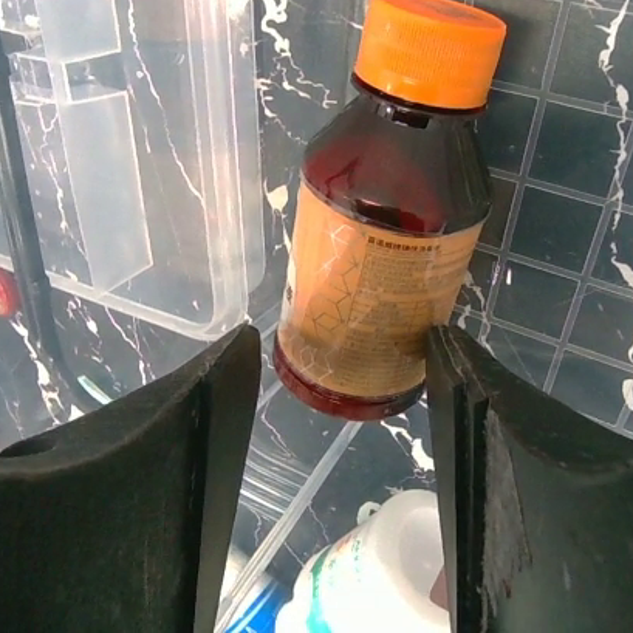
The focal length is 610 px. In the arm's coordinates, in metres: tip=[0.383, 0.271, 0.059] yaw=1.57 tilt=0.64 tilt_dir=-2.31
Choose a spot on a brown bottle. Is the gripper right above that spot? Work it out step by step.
Brown bottle: at (379, 260)
Going straight down, the gripper lands at: (342, 335)
Offset right in the picture ≈ 0.012 m
Offset up in the picture ≈ 0.025 m
Picture right, in the arm's axes = (cos(yaw), sin(yaw)) = (cos(1.57), sin(1.57)) = (0.001, 1.000)
Picture up, in the arm's axes = (-sin(yaw), cos(yaw)) = (-1.000, 0.001)
Move = offset right × picture right + offset up × picture up = 0.012 × (0.001, 1.000) + 0.025 × (-1.000, 0.001) = (-0.025, 0.012) m
Target = tip + move = (0.383, 0.271) + (-0.025, 0.012) = (0.358, 0.283) m
Distance to move = √((-0.025)² + 0.012²) = 0.028 m
Lined up (within 0.02 m)? 0.028 ≥ 0.02, so no
